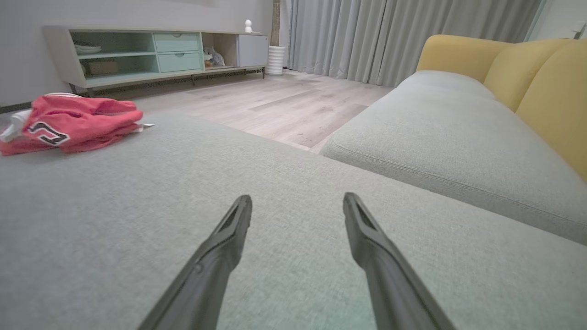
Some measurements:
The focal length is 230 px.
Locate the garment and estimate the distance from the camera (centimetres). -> (x=68, y=123), 29.5 cm
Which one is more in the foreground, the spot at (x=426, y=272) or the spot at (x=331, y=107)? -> spot at (x=426, y=272)
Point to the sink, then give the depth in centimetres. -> Sink not visible.
